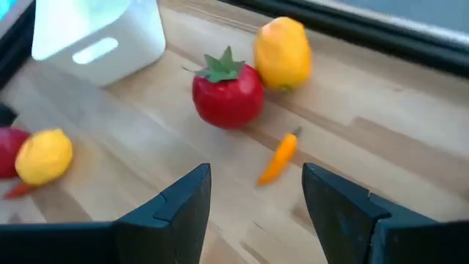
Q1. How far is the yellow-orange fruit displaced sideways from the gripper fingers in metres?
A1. right by 0.027 metres

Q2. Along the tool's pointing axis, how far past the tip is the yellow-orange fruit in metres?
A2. 0.125 metres

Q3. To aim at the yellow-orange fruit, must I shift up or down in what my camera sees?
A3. up

